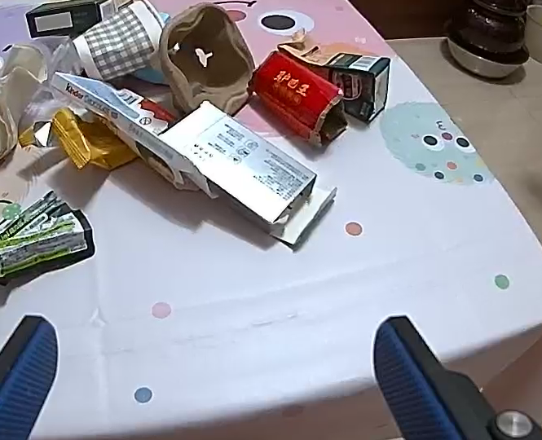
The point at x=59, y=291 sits 31.4 cm from the camera.
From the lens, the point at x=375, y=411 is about 31.4 cm away.
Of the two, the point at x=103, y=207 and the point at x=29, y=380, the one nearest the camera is the point at x=29, y=380.
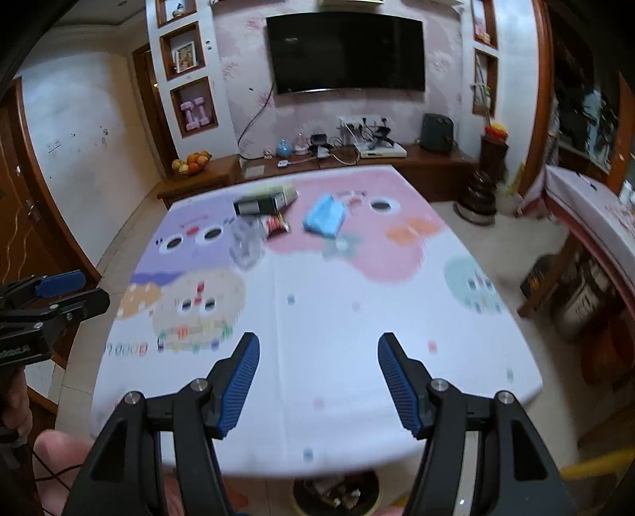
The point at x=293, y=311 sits 31.8 cm from the camera.
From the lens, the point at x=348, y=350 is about 27.3 cm away.
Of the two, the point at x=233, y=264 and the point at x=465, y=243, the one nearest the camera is the point at x=233, y=264.
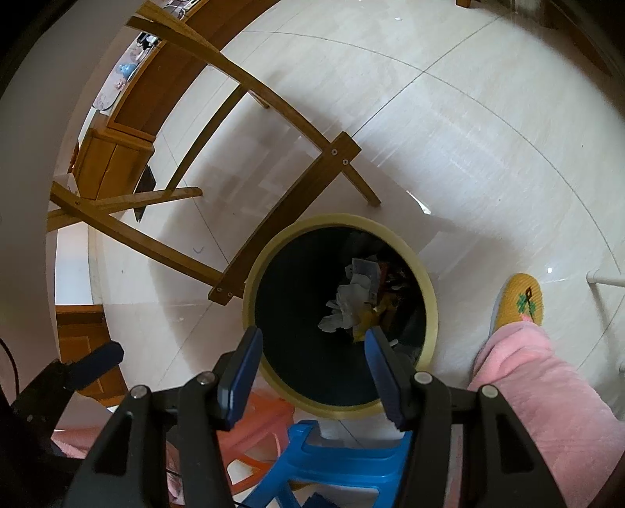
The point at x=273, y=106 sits 29.8 cm from the camera.
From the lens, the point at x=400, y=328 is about 40.7 cm away.
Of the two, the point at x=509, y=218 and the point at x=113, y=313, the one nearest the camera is the point at x=509, y=218.
